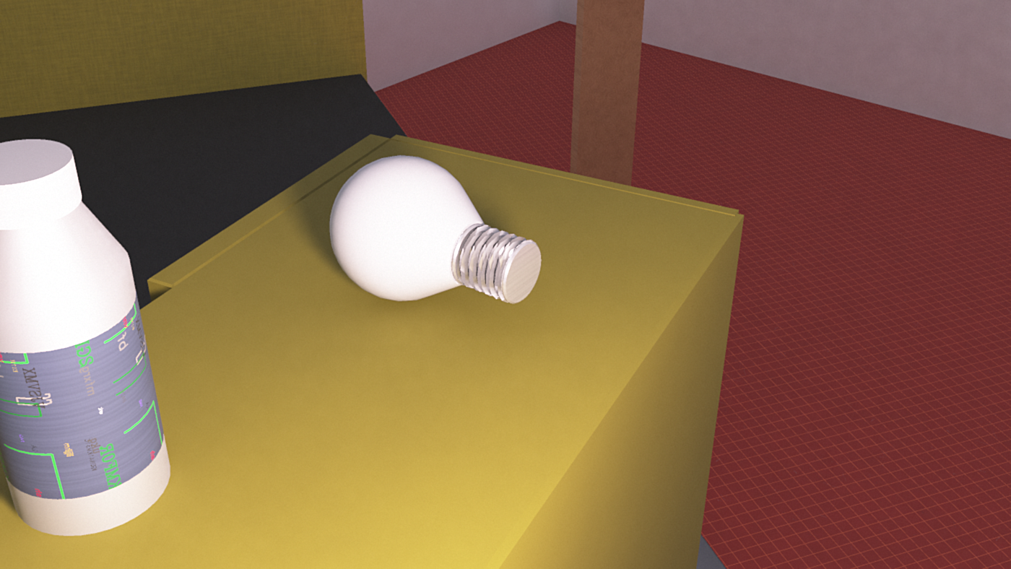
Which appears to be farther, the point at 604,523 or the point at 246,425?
the point at 604,523

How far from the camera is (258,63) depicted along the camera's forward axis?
196.2 cm

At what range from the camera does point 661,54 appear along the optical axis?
4.233 m

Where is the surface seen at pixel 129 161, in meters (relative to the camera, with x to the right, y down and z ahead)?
(-0.583, -0.191, 1.707)

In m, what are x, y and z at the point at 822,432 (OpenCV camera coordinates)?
(0.655, 0.305, 2.273)

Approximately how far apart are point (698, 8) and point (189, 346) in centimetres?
393.8

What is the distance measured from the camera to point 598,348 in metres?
0.429

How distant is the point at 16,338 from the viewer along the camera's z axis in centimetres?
30.1

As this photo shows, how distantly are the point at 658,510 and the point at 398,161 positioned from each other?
0.677ft

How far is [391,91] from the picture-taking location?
3884 mm

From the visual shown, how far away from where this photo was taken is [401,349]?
42.7 centimetres

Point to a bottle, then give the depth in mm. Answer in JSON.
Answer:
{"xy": [71, 356], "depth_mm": 309}

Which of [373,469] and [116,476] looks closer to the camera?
[116,476]

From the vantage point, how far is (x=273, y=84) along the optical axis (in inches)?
78.37

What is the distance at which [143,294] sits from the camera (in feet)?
4.502

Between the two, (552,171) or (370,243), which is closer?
(370,243)

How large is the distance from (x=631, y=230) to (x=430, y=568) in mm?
228

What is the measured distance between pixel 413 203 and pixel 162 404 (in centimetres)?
11.8
